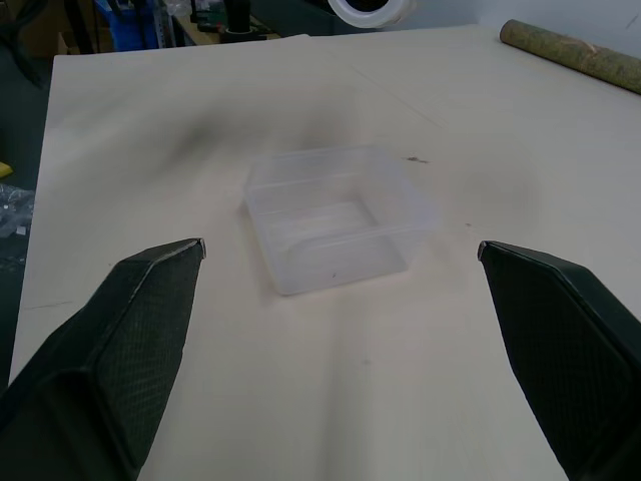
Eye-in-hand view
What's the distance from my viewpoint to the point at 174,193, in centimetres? Roughly 32.7 cm
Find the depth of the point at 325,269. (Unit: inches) Roughly 9.5 in
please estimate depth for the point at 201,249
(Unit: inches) Roughly 4.0 in
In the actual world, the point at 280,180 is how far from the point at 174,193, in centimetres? Roughly 9.5 cm
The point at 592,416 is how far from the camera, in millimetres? Roughly 62 mm
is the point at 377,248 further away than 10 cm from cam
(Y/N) Y
